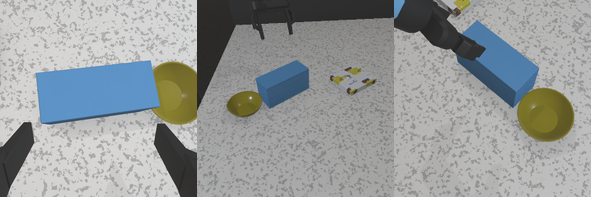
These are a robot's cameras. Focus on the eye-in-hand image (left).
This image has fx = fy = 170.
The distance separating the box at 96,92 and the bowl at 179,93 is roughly 20.6 cm.
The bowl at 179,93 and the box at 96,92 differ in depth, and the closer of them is the box.
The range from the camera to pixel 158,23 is 39.1 cm.
